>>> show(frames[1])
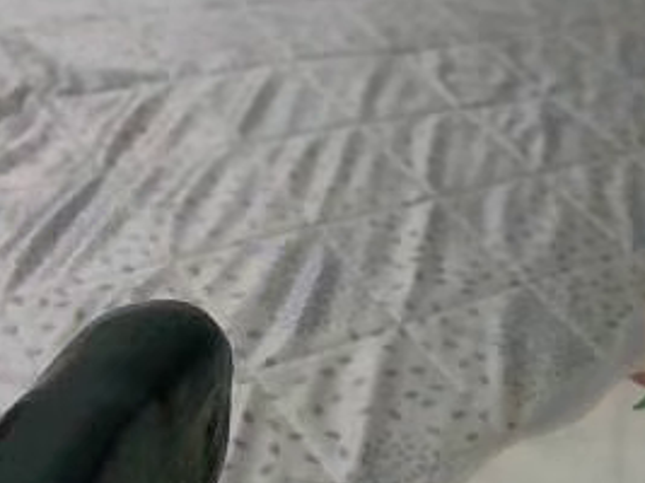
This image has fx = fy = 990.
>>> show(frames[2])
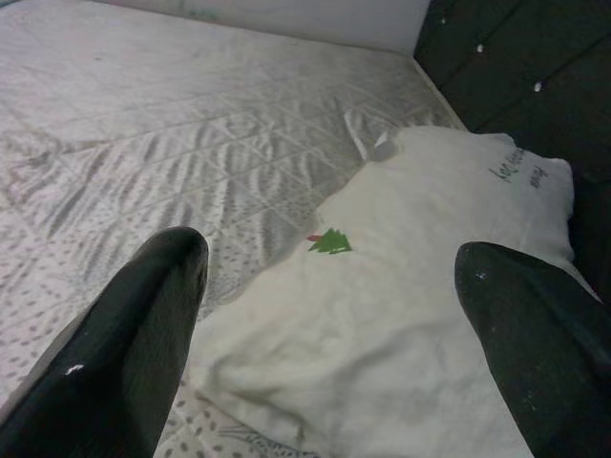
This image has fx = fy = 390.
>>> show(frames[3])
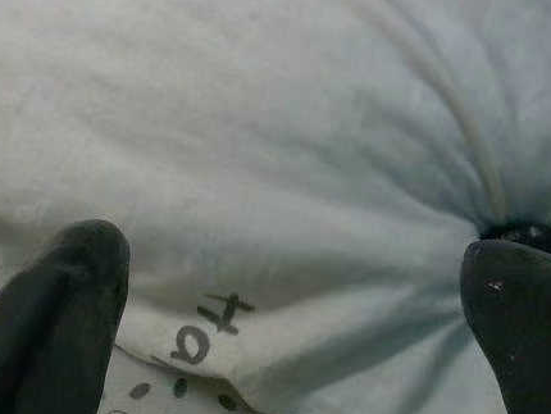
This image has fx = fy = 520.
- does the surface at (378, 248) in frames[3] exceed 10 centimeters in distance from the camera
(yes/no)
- yes
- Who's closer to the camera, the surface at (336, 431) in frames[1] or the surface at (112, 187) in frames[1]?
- the surface at (336, 431) in frames[1]
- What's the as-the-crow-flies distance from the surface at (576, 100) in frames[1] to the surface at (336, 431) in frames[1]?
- 43 centimeters
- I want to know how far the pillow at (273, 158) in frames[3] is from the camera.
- 16 centimeters
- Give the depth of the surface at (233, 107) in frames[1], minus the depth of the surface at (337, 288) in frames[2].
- 39 centimeters
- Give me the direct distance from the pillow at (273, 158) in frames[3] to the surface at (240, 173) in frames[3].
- 1 centimeter
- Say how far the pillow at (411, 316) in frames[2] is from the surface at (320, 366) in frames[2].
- 9 centimeters
